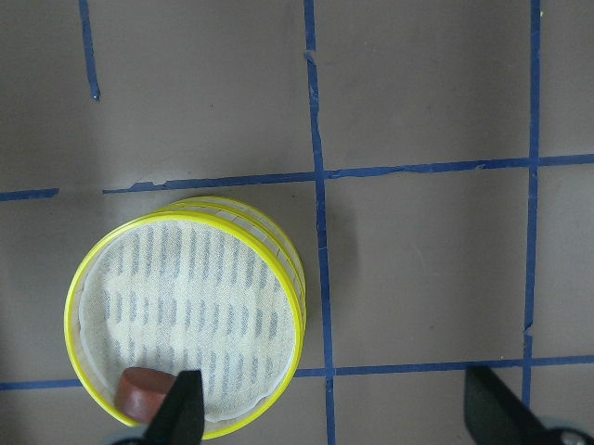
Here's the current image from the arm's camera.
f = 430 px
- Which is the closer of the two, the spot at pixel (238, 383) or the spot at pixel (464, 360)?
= spot at pixel (238, 383)
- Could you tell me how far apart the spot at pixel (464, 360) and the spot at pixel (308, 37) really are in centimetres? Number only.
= 41.3
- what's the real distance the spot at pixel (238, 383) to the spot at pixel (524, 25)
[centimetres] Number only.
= 47.5
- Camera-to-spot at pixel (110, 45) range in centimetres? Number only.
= 46.3
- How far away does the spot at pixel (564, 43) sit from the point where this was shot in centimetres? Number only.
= 45.2
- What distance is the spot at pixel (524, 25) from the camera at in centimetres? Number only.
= 45.0
